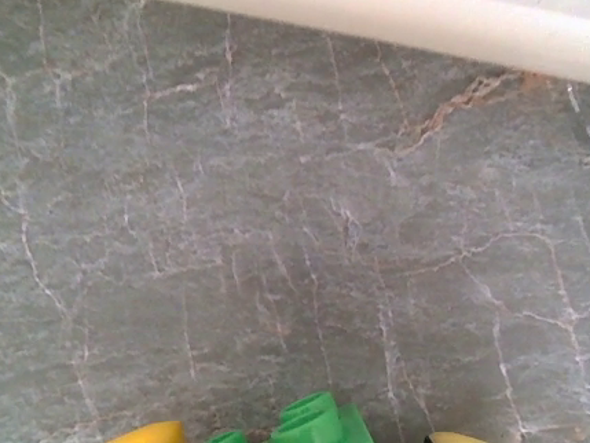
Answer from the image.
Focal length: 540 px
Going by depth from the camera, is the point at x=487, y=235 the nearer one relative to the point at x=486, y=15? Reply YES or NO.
NO

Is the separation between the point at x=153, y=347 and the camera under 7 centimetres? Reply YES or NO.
NO

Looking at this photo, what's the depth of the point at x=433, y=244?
10 centimetres

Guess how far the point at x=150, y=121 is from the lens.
11 centimetres

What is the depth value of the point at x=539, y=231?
10 centimetres

